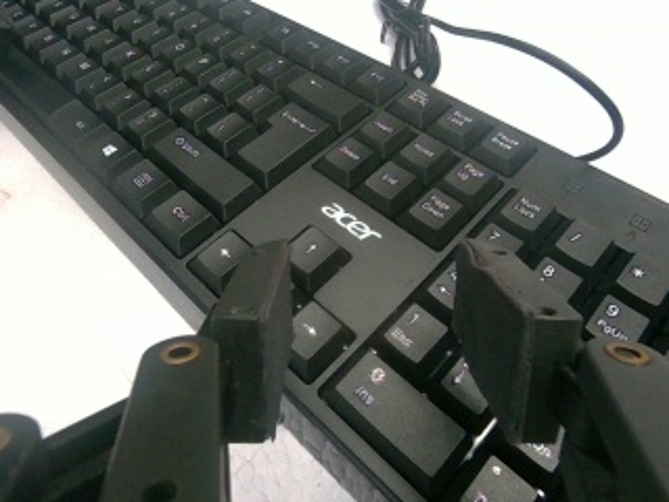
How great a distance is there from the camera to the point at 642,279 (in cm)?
12.8

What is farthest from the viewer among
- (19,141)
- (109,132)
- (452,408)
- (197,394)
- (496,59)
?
(496,59)

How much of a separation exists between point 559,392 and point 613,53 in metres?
0.230

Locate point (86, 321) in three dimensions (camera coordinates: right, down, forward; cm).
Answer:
(-8.4, 2.4, 15.2)

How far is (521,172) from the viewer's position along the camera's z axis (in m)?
0.158

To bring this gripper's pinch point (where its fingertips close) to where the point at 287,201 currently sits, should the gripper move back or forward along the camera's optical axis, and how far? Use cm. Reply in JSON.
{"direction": "forward", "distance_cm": 4.5}

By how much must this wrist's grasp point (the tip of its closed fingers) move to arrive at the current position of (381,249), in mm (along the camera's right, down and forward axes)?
(6, -7, 32)

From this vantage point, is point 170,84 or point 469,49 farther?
point 469,49

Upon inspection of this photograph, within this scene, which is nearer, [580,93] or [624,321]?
[624,321]

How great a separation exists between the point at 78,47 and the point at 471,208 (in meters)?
0.207

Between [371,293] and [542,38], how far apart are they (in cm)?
19.3

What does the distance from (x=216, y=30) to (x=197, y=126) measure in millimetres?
69

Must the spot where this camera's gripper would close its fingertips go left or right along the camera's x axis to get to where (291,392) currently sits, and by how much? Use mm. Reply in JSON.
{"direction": "left", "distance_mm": 20}

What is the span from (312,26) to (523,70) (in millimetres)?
118

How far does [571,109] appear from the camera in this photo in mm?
206

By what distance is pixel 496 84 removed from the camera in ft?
0.718

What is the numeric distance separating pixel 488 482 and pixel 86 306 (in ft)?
0.445

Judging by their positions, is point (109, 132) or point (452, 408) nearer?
point (452, 408)

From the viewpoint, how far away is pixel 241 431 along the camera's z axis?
0.076m

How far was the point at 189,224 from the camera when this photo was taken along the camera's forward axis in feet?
0.491

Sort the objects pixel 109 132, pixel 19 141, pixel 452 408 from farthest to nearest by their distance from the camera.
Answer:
pixel 19 141 → pixel 109 132 → pixel 452 408

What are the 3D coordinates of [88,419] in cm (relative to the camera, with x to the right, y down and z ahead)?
(-3.5, 2.4, 6.4)

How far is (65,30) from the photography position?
22.8 cm

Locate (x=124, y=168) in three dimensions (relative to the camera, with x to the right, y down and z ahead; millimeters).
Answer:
(-78, -31, 168)

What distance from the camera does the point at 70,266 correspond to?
166mm

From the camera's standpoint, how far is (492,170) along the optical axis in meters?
0.161

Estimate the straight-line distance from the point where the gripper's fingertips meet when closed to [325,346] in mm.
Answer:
25
